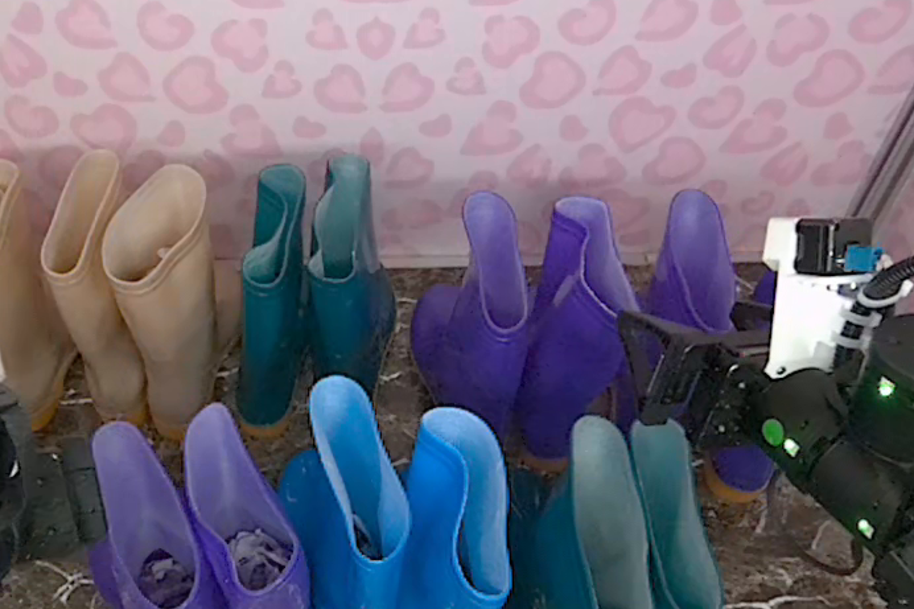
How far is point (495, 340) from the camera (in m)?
0.83
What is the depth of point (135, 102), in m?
1.10
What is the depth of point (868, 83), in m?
1.08
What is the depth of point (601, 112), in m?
1.11
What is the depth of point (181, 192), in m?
0.96
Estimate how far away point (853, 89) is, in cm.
108.5
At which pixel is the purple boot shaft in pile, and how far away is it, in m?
(585, 295), 0.841 m
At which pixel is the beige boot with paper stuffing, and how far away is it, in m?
(156, 238), 0.942 m
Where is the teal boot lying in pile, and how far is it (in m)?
(353, 307), 0.873 m
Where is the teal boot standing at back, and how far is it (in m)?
(271, 328), 0.908 m
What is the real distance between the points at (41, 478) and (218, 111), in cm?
62.2
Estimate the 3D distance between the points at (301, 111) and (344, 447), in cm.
45.5
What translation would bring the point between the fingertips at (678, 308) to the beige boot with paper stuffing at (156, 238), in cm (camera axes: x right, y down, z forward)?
-39.6, -7.8, 27.9
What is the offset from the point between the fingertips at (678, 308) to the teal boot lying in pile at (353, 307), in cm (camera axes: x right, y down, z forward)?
-21.1, -1.0, 21.0
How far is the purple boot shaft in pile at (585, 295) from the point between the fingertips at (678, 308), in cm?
18.0
